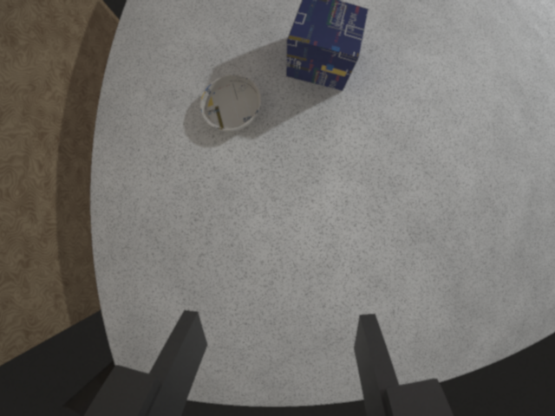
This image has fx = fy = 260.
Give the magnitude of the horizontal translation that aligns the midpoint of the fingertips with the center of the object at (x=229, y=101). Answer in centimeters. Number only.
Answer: 16.0
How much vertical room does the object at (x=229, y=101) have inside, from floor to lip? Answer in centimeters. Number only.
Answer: 1.1
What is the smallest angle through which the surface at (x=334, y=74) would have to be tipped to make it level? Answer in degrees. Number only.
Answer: 90
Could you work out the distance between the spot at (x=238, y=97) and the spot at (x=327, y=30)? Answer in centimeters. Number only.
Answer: 10.7
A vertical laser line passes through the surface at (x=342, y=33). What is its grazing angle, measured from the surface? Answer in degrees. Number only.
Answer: 90
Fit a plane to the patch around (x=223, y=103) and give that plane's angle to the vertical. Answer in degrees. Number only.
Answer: 90
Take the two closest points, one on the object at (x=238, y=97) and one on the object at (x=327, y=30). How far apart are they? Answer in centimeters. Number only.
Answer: 3.3
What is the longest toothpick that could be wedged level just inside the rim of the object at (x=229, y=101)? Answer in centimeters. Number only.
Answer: 5.6
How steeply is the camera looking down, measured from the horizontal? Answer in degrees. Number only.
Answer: 88
